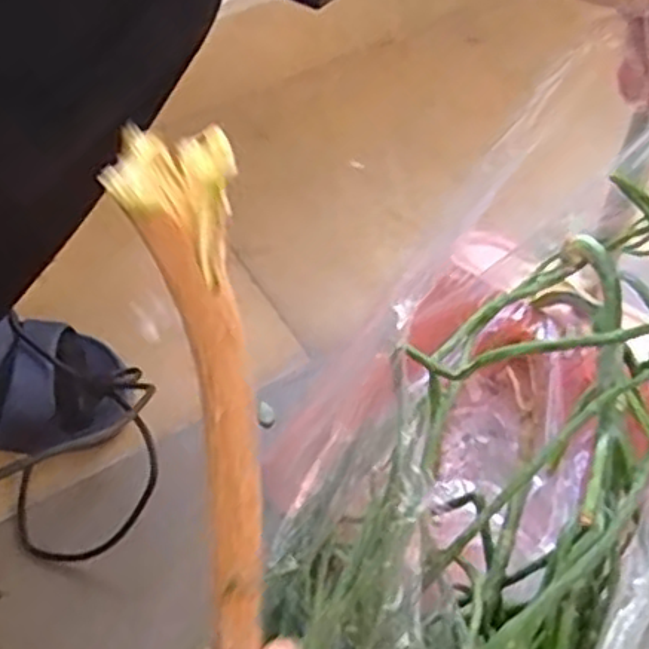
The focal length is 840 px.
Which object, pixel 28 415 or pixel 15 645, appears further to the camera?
pixel 28 415

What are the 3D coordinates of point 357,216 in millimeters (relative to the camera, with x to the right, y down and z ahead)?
(31, -102, 795)

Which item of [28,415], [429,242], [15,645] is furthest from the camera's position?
[429,242]

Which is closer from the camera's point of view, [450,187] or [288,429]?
[288,429]

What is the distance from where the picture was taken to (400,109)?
2.894ft

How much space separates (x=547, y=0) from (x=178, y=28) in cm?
57.5

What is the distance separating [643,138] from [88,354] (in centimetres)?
44.3

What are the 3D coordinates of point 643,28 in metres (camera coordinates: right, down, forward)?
(0.113, -0.104, 0.300)

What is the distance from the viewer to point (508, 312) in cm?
58.4

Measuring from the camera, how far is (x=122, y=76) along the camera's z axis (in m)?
0.393

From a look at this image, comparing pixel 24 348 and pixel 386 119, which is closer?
pixel 24 348

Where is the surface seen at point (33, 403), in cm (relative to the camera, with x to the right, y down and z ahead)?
(-21.2, 5.7, 60.7)

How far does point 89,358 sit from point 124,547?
0.504ft

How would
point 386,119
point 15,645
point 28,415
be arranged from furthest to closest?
1. point 386,119
2. point 28,415
3. point 15,645

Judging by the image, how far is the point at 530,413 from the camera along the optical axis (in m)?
0.549

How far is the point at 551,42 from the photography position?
33.16 inches

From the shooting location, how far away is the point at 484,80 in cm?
86.6

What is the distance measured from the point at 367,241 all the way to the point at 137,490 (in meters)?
0.303

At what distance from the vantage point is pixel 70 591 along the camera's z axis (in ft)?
1.881

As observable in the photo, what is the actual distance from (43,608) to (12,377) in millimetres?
165

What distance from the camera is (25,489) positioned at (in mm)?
610

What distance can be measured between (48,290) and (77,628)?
11.42 inches

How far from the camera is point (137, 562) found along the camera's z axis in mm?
583
